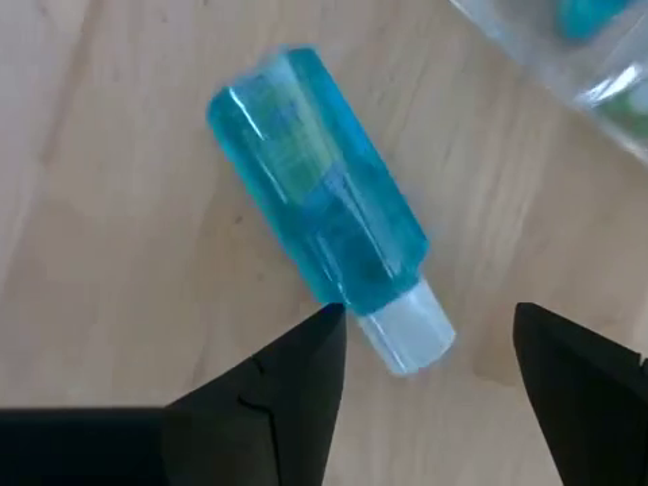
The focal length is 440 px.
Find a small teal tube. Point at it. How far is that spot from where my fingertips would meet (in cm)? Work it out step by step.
Where the fingertips would meet: at (428, 319), depth ≈ 10.9 cm
Small teal tube: at (319, 263), depth ≈ 12.0 cm
Ahead = object depth - fingertip depth = 12.0 - 10.9 = 1.1 cm
Right of the fingertips ≈ -2.9 cm
Down from the fingertips ≈ -1.3 cm
Straight-line distance = √(ahead² + right² + down²) = √(1.1² + (-2.9)² + (-1.3)²) = 3.4 cm
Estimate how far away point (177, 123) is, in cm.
12.7
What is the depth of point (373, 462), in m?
0.137
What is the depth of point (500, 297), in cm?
13.9
